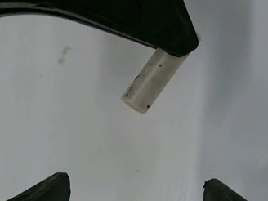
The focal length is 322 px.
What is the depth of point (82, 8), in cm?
14.9
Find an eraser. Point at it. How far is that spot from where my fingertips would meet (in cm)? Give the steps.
Where the fingertips would meet: at (134, 184), depth ≈ 14.9 cm
Eraser: at (151, 80), depth ≈ 17.6 cm
Forward = object depth − fingertip depth = 17.6 − 14.9 = 2.7 cm
Right of the fingertips ≈ 0.8 cm
Down from the fingertips ≈ -5.4 cm
Distance = √(forward² + right² + down²) = √(2.7² + 0.8² + (-5.4)²) = 6.1 cm
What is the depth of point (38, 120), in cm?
42.4
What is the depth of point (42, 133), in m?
0.421
